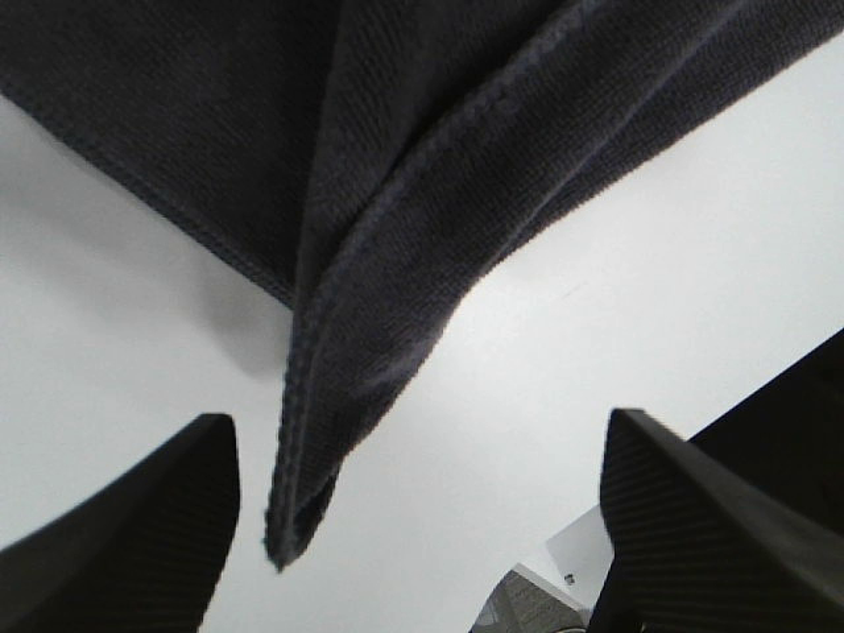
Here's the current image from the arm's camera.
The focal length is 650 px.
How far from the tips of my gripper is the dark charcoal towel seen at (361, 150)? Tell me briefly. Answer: The dark charcoal towel seen at (361, 150) sits 5.9 cm from the gripper's fingertips.
